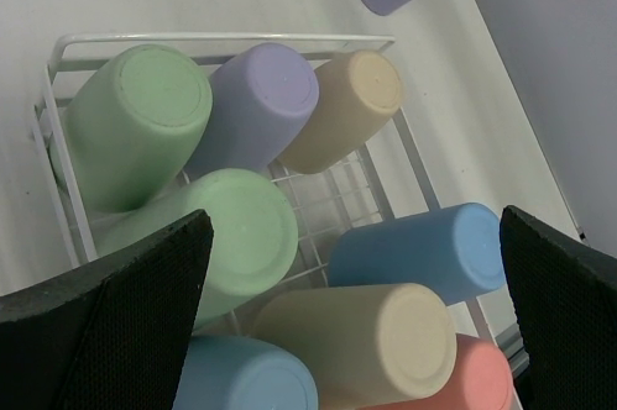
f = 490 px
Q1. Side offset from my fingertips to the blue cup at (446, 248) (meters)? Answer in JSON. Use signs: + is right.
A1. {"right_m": 0.060}

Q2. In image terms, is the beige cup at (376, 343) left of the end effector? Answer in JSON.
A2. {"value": false}

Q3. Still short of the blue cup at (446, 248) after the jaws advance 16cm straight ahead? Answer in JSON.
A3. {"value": false}

